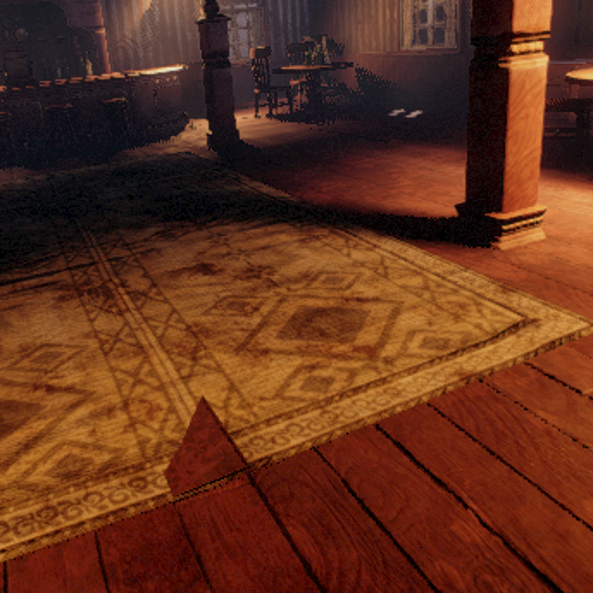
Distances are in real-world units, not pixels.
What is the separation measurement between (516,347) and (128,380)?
1.60 m

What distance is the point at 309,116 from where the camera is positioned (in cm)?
925

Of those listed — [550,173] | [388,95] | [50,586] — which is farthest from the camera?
[388,95]

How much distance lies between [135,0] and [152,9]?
0.40 m

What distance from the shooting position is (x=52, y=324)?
2721 mm

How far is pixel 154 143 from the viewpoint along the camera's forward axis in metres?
7.75

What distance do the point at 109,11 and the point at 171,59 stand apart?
63.5 inches

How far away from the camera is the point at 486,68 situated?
10.4ft

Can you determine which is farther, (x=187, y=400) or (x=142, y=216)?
(x=142, y=216)

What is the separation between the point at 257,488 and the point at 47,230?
10.3 feet

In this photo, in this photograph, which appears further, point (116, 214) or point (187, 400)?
point (116, 214)

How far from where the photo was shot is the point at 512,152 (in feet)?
10.8

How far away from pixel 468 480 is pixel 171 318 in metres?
1.50

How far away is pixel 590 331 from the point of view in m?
2.59

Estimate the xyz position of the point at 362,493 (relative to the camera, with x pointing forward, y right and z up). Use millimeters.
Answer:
(1813, 178, -568)

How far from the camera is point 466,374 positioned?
2322mm

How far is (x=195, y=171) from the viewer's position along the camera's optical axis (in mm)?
5690

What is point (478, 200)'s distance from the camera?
3.55m

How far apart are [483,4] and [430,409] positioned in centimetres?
229

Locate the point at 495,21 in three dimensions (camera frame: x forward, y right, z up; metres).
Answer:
(3.04, 1.08, 1.53)

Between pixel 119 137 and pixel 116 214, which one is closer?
pixel 116 214

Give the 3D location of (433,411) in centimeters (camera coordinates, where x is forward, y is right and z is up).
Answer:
(216, 46, -38)

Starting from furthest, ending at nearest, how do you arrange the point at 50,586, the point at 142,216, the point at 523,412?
the point at 142,216 > the point at 523,412 > the point at 50,586
